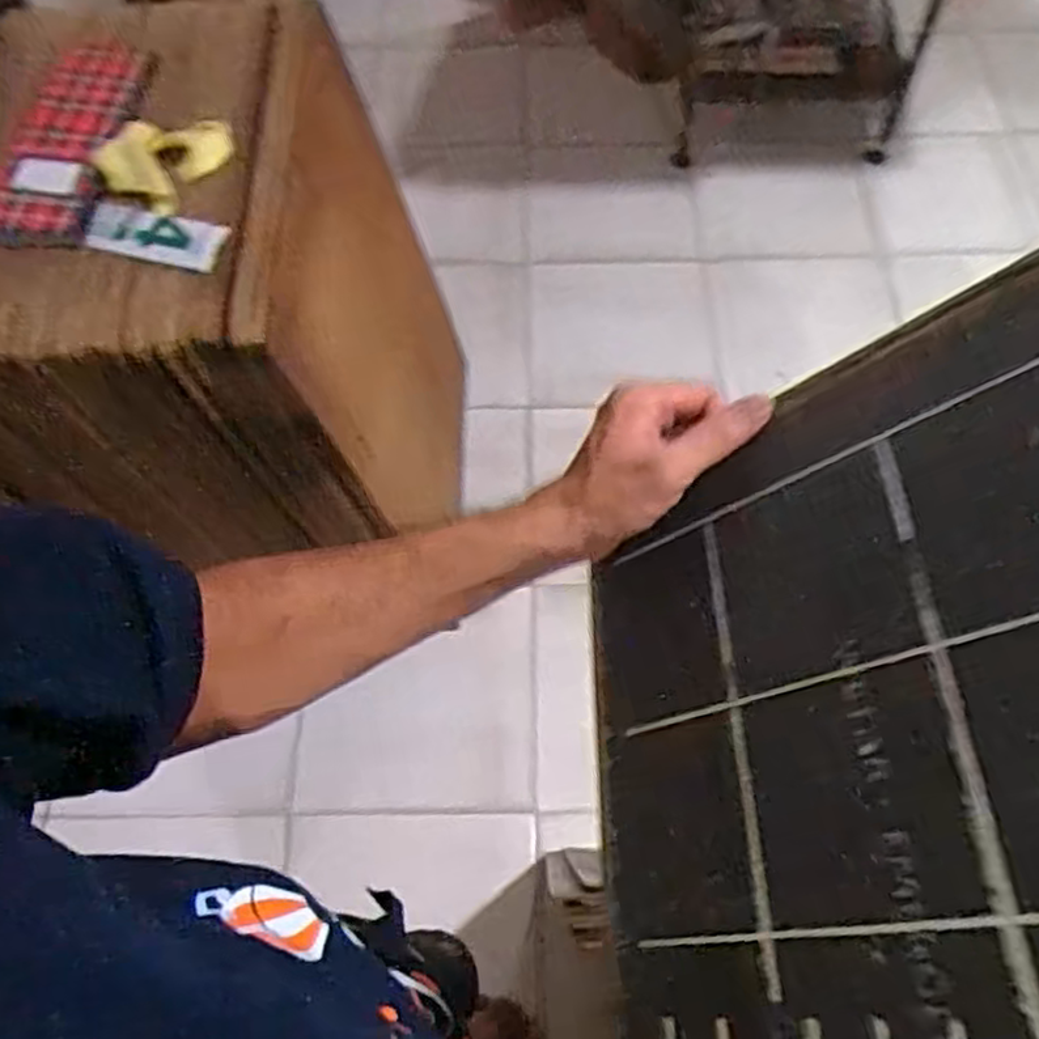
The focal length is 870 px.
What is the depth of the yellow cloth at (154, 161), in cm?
95.4
